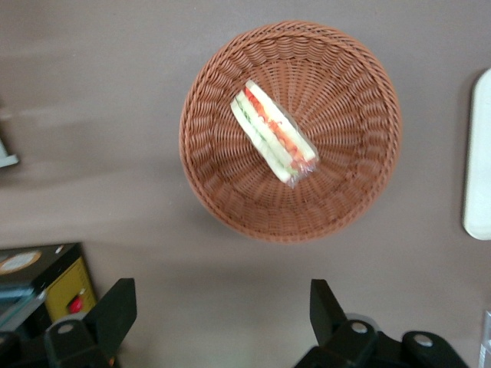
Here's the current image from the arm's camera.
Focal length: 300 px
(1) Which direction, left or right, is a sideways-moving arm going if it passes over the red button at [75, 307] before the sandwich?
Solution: Right.
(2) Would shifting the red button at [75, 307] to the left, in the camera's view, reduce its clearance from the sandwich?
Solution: No.
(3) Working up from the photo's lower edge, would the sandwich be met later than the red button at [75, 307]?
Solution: Yes.
